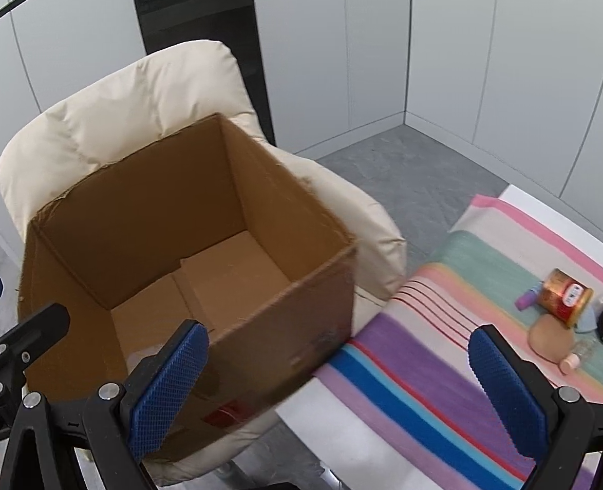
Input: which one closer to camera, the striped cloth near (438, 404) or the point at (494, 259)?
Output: The striped cloth near (438, 404).
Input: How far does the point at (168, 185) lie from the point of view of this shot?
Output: 39.0 centimetres.
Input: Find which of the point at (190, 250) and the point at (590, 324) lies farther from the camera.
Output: The point at (190, 250).
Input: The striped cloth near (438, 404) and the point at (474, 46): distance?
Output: 126.5 centimetres.
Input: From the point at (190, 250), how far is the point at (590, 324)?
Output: 59.9 centimetres.
